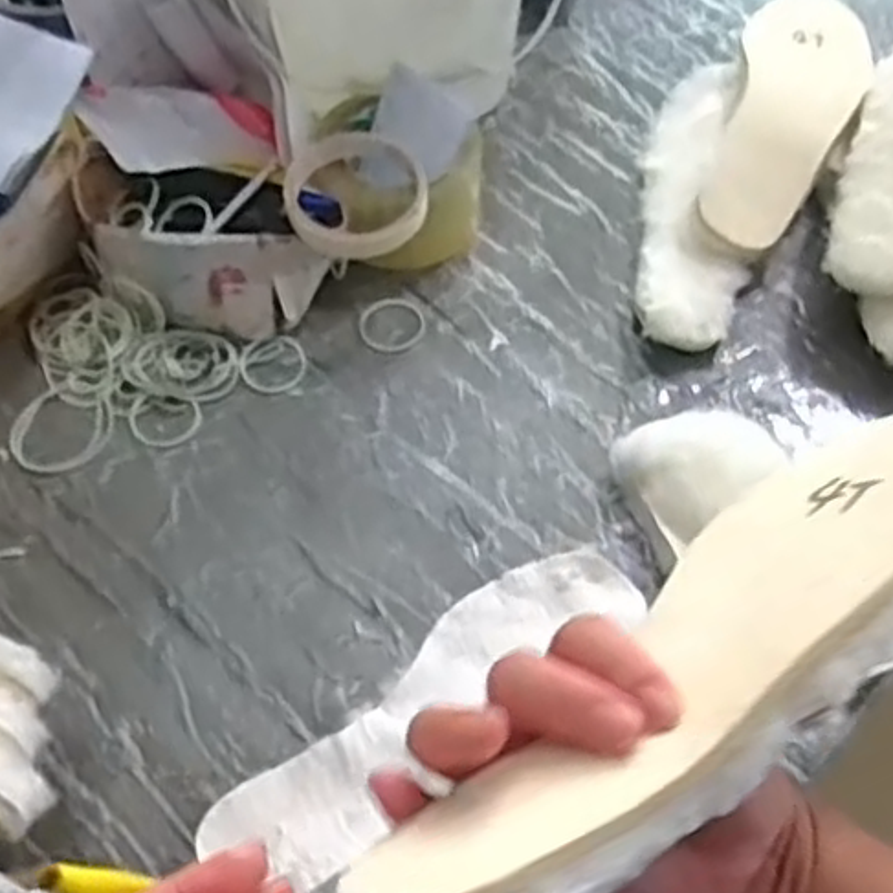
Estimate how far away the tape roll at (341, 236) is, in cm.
68.4
